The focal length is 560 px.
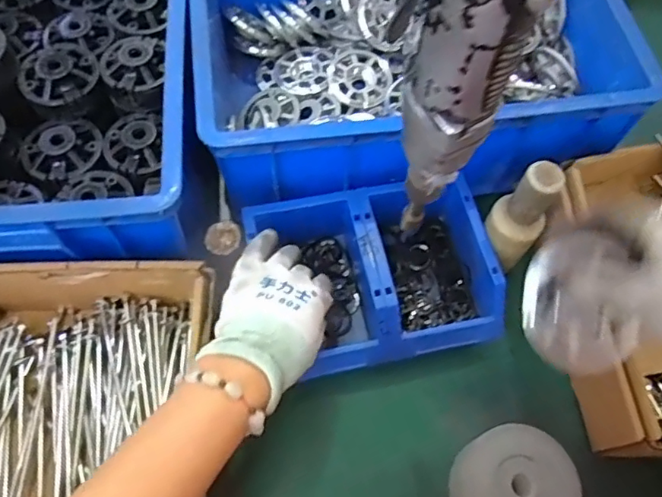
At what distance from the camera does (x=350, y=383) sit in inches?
20.04

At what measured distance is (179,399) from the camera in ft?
1.173

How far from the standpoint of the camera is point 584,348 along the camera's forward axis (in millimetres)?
346

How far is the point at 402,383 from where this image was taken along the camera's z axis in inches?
20.80

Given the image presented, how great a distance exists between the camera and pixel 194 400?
13.99 inches

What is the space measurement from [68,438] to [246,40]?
452 millimetres

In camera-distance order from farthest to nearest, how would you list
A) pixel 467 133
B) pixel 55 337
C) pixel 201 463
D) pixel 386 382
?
1. pixel 386 382
2. pixel 55 337
3. pixel 201 463
4. pixel 467 133

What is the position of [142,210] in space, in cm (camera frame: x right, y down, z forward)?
(-14.1, -2.9, 42.5)

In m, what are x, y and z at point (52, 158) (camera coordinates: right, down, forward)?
(-0.259, -0.084, 0.528)

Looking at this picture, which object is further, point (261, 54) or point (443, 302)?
point (261, 54)

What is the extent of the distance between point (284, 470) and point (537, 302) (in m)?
0.270

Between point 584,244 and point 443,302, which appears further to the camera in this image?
point 443,302

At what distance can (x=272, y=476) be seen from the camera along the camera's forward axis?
1.606ft

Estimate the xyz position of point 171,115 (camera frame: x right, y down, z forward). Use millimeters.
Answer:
(-129, -109, 456)

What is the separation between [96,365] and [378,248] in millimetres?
255

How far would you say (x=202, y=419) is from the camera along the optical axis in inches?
13.67

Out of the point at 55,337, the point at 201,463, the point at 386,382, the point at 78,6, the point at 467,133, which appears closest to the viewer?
the point at 467,133

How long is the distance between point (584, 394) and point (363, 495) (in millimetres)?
207

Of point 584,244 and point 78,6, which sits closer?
point 584,244

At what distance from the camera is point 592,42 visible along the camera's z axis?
1.828 ft

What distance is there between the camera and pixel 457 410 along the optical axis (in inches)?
21.09

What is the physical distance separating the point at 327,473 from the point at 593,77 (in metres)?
0.470

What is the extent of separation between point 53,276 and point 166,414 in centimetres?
18.4
